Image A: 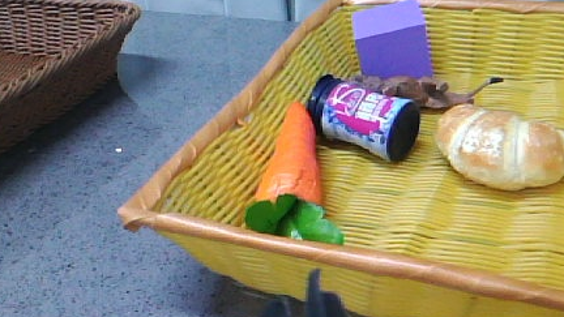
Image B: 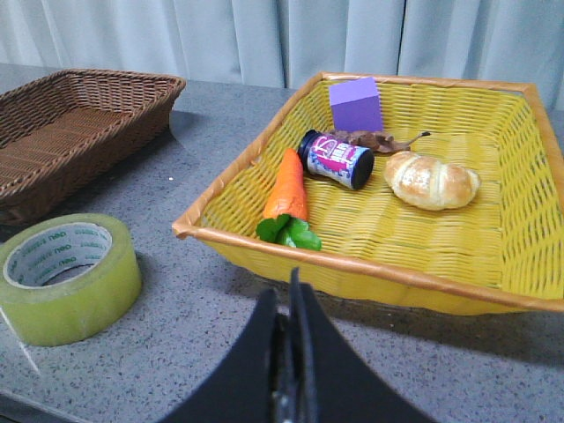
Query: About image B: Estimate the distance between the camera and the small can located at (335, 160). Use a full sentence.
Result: The small can located at (335, 160) appears at a camera distance of 475 mm.
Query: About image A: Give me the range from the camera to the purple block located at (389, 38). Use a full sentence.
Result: The z-distance from the camera to the purple block located at (389, 38) is 535 mm.
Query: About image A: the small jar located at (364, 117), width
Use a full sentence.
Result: The breadth of the small jar located at (364, 117) is about 42 mm.
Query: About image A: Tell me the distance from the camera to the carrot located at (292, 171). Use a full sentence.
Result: The carrot located at (292, 171) sits 400 mm from the camera.
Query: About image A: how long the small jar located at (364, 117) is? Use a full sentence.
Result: Taking its longest dimension, the small jar located at (364, 117) measures about 88 mm.
